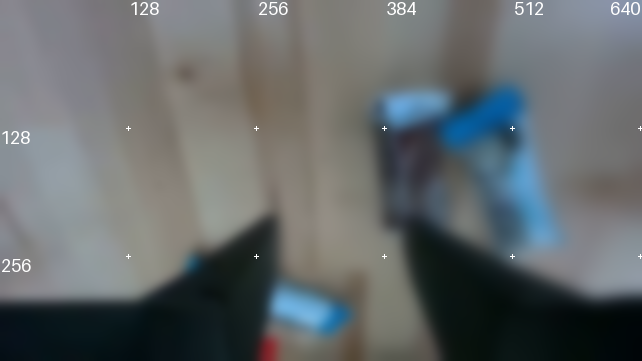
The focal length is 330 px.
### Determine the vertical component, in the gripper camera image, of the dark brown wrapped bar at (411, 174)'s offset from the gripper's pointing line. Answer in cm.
1.0 up

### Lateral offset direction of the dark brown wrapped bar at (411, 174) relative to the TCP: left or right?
right

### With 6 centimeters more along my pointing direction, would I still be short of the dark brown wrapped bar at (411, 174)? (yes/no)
No

